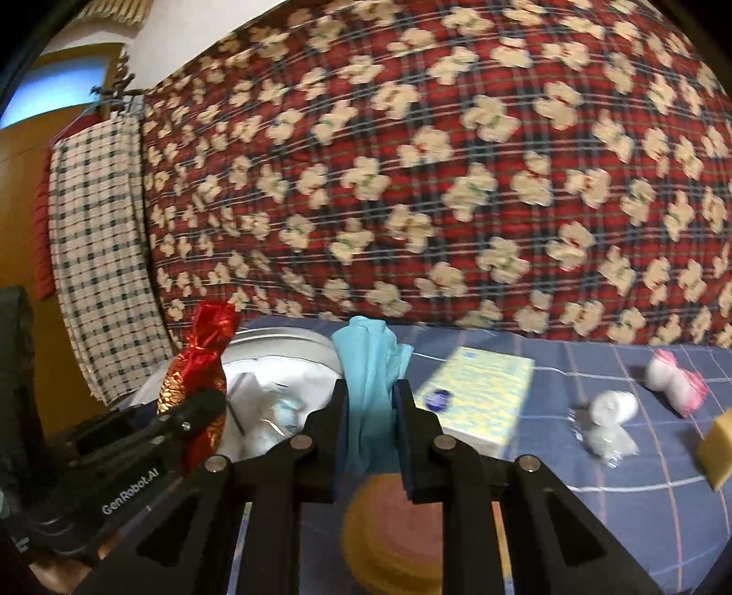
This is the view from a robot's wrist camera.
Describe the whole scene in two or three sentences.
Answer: A black gripper with a light blue cloth between its jaws is over a blue checked cover. A white container, a pale yellow and blue box and several small items sit on the cover. Behind them hangs a red plaid fabric with cream flowers, with a checked cloth hanging to its left.
Length of the straight line joining the teal cloth seen at (371, 380) and the tin seen at (284, 341)?
Answer: That's roughly 0.304 m.
What's the camera's distance to the tin seen at (284, 341)?
Answer: It's 0.399 m away.
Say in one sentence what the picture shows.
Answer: The picture shows a black gripper with a piece of blue cloth above a checked cover scattered with small items, in front of a red floral plaid fabric.
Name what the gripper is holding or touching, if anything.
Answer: A light blue cloth.
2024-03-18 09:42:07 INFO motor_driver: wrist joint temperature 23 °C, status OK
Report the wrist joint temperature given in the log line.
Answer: 23 °C
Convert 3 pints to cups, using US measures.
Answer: 3 US pints is equal to 6 US cups.
